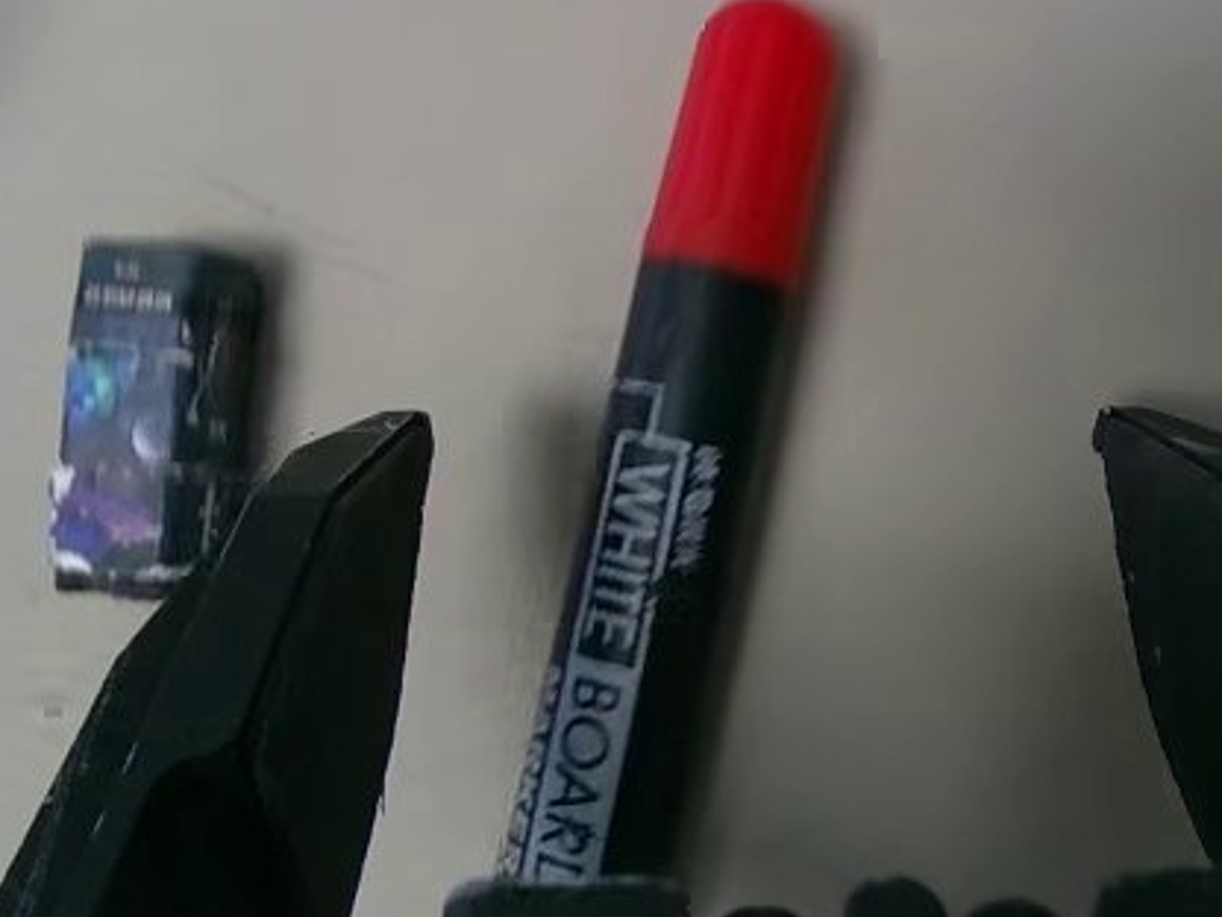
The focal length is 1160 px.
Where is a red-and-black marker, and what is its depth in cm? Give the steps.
Pixel: (727, 242)
Endpoints: (605, 426), (754, 460)
Size in the image = √((754 − 605)² + (460 − 426)²) = 153 px
True size ≈ 1.7 cm
Depth = focal length × true size / size in the image = 1160 × 1.7 / 153 = 12.9 cm
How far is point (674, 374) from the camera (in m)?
0.129
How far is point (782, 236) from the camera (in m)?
0.132
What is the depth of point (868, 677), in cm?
13.7
